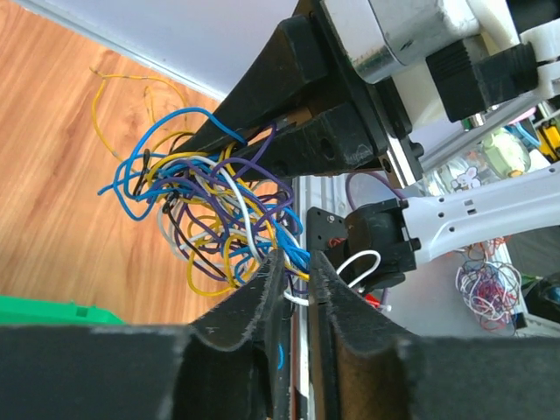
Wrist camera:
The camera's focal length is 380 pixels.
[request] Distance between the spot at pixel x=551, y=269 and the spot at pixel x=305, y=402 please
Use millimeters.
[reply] 3369 mm
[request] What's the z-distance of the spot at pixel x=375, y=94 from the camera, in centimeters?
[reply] 13.2 cm
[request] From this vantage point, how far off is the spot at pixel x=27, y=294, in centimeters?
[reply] 32.3 cm
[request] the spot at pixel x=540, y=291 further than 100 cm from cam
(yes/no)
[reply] yes
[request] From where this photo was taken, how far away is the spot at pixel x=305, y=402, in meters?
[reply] 0.410 m
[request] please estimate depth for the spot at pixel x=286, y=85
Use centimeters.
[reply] 13.4 cm
